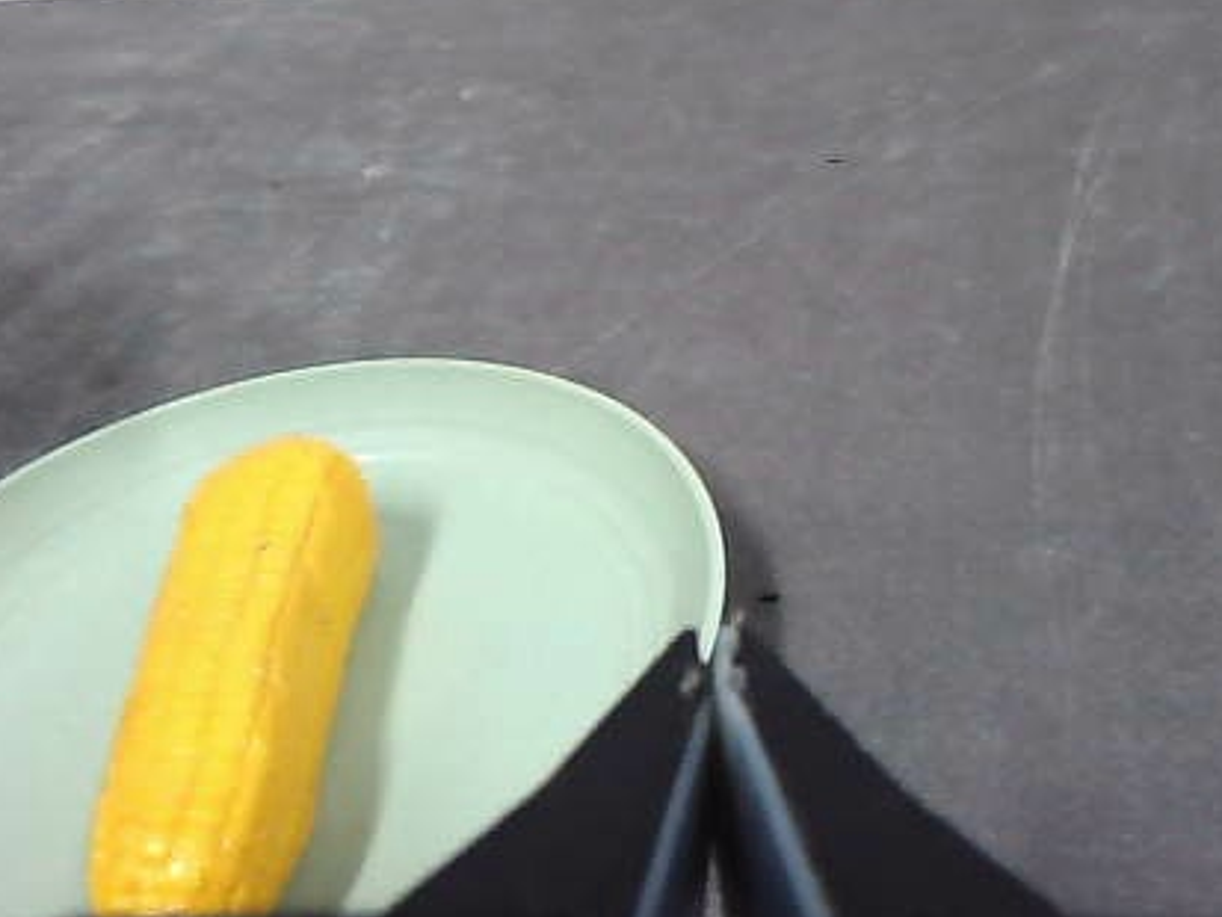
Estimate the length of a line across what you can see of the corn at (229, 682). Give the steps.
True span ≈ 3.7 cm
Opposite edges: (140, 660), (333, 708)
Span in the image = sqrt((333 - 140)^2 + (708 - 660)^2) = 199 px
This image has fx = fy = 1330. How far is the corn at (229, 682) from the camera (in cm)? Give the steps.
Depth = focal length * true span / span in the image = 1330 * 3.7 / 199 = 24.7 cm
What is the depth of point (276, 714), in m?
0.250
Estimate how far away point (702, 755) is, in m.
0.110
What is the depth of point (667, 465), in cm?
32.0
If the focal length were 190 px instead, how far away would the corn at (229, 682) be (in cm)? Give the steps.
Depth = focal length * true span / span in the image = 190 * 3.7 / 199 = 3.5 cm
